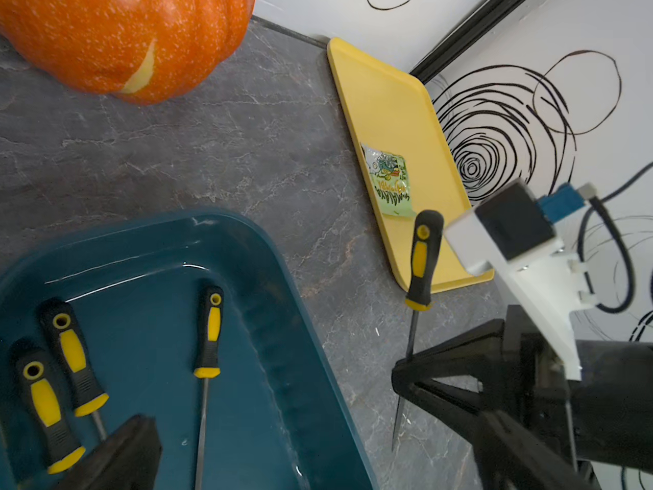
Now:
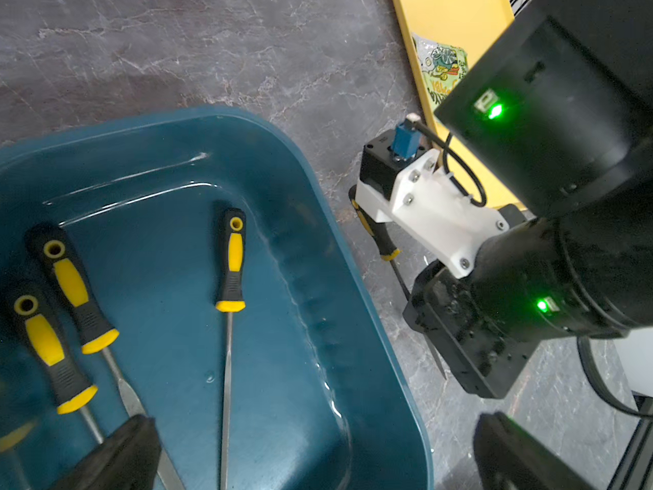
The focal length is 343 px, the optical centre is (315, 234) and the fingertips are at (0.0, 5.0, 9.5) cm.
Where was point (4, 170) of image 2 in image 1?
[43, 258]
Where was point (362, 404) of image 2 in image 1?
[322, 465]
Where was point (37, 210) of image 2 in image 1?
[50, 287]
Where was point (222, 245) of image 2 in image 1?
[202, 318]
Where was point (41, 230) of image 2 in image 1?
[52, 304]
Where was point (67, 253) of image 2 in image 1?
[71, 324]
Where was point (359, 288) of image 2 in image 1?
[319, 357]
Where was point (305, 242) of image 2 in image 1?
[273, 315]
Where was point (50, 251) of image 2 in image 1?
[58, 323]
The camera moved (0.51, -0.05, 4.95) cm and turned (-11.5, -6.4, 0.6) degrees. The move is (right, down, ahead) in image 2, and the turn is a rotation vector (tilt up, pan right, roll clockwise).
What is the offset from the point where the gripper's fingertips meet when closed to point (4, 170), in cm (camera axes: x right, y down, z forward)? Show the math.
Same point in image 1: (43, 258)
Lens distortion: small
Corrected for the turn = (43, 258) rotated by (11.5, 6.4, -0.6) degrees = (99, 192)
Disparity in x = 99 − 4 = 95 px
Pixels from centre = 99 − 315 = -216 px
Depth = (focal length × move right − pixels from centre × move ahead) / disparity = (343 × 0.51 − (-216) × 4.95) / 95 = (174.93 − (-1069.2)) / 95 = 1244.13 / 95 = 13.1 cm
Right of the camera = (x − centre x) × depth / focal length = (4 − 315) × 13.1 / 343 = -11.9 cm
Down from the camera = (y − centre y) × depth / focal length = (170 − 234) × 13.1 / 343 = -2.4 cm
From the fingertips = (right, down, depth) − fingertips = (-11.9, -2.4, 13.1) − (0.0, 5.0, 9.5) = (-11.9, -7.4, 3.6) cm
Between the fingers? no
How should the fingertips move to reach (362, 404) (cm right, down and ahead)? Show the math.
Same point in image 1: (322, 465)
Lens distortion: small, but non-square pixels can throw off triangulation
Depth by eye ≈ 21.9 cm
Right of the camera ≈ 3.0 cm
Down from the camera ≈ 10.2 cm
From the fingertips = (right, down, depth) − fingertips = (3.0, 10.2, 21.9) − (0.0, 5.0, 9.5) = (3.0, 5.2, 12.4) cm
Between the fingers? no
